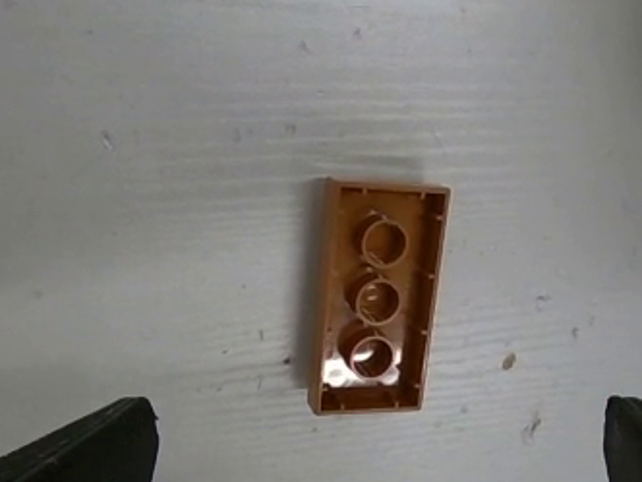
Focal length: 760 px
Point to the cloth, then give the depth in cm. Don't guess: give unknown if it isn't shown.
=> unknown
